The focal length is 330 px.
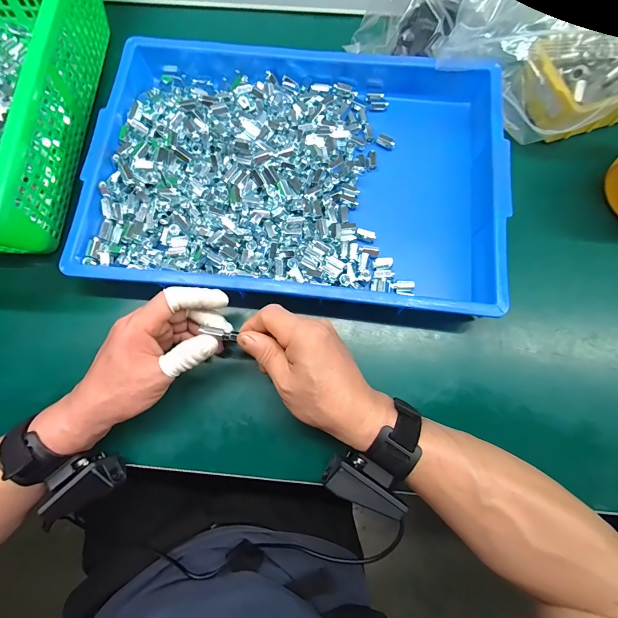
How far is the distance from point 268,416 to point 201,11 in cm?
55.3

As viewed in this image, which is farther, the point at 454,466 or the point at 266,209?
the point at 266,209

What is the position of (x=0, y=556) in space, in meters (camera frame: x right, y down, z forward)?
(-0.889, 0.714, 0.952)

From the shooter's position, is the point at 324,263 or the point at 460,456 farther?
the point at 324,263

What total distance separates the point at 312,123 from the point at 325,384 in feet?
0.972

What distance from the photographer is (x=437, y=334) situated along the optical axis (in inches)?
13.47

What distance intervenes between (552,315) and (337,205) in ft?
0.846

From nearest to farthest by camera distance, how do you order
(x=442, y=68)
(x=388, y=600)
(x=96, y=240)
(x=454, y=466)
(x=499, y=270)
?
(x=454, y=466)
(x=499, y=270)
(x=96, y=240)
(x=442, y=68)
(x=388, y=600)

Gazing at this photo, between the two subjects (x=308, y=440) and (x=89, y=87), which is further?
(x=89, y=87)

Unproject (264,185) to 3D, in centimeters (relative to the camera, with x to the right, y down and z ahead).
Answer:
(-4.7, -13.0, 35.2)

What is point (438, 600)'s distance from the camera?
0.841m

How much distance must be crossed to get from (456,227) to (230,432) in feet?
1.047

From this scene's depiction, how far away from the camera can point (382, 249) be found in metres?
0.358

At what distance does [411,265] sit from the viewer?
0.351 m

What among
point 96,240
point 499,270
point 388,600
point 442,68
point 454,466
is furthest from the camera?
point 388,600

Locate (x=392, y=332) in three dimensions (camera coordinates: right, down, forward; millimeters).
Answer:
(87, 25, 343)

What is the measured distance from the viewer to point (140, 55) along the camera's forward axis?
0.393 m

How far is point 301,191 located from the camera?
355 mm

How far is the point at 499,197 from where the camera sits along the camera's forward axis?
32.4 centimetres

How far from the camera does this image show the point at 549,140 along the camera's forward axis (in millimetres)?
385

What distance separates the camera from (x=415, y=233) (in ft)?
1.209

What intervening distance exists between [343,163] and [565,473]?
38.6 centimetres

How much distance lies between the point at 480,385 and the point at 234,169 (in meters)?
0.337
